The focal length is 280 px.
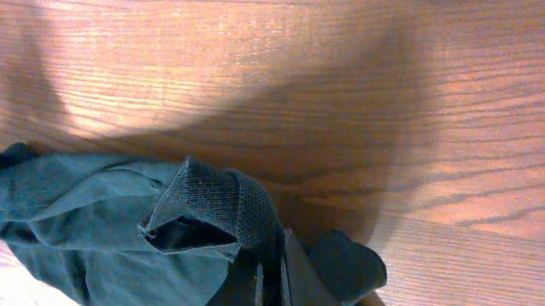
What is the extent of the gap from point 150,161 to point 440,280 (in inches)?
12.84

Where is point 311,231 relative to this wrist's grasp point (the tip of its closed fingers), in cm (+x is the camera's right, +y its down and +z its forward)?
(4.3, 4.8, 19.1)

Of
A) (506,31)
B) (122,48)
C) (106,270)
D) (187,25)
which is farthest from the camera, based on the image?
(106,270)

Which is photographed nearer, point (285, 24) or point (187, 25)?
point (285, 24)

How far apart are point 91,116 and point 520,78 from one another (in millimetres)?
449

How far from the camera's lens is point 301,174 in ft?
0.925

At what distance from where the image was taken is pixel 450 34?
0.762ft

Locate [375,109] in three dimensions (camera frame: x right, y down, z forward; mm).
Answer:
(98, -39, 255)

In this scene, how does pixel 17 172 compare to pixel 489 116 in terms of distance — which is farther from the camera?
pixel 17 172

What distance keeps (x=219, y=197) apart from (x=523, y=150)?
0.871 feet

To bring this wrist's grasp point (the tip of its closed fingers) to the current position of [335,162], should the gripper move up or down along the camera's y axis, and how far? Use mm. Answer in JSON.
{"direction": "up", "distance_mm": 24}

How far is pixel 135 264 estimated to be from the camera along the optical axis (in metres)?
0.346

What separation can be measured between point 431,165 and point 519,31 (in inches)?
4.92

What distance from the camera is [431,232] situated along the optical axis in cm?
25.4

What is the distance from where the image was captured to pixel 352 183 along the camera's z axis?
26.9 centimetres

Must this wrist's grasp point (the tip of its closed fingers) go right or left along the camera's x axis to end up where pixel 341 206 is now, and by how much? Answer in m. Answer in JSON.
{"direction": "right", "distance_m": 0.072}

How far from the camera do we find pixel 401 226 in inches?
10.27

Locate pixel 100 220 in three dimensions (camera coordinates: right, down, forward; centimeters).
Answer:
(-21.2, 8.7, 34.4)

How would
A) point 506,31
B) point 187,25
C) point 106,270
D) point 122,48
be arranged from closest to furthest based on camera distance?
1. point 506,31
2. point 187,25
3. point 122,48
4. point 106,270

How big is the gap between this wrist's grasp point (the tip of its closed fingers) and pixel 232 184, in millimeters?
27

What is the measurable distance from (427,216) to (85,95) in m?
0.413

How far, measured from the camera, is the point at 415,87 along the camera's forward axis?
24.4cm

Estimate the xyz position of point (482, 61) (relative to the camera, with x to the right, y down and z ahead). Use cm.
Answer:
(17.7, -7.5, 22.8)

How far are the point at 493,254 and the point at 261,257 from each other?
263 mm

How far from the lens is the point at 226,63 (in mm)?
291

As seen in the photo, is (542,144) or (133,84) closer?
(542,144)

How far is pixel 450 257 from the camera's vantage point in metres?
0.252
